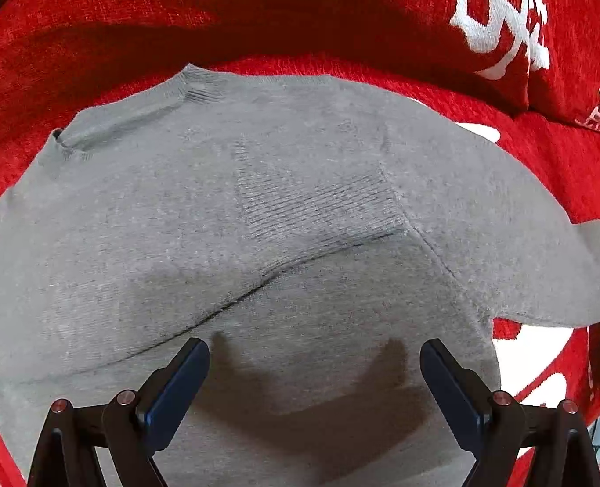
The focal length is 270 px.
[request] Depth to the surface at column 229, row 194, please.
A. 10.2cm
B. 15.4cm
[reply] B
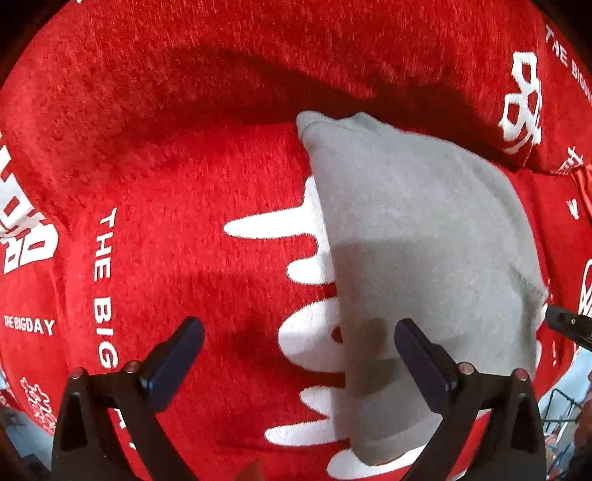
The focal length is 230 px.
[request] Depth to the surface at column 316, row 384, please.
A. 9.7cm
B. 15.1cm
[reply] B
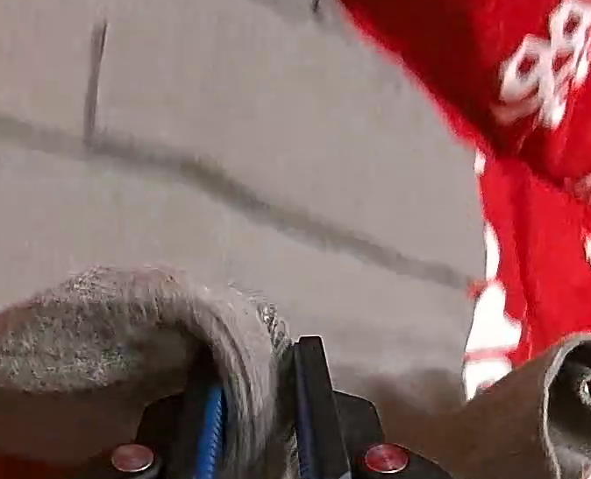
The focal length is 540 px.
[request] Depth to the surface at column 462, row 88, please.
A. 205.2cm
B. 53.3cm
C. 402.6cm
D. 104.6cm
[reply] B
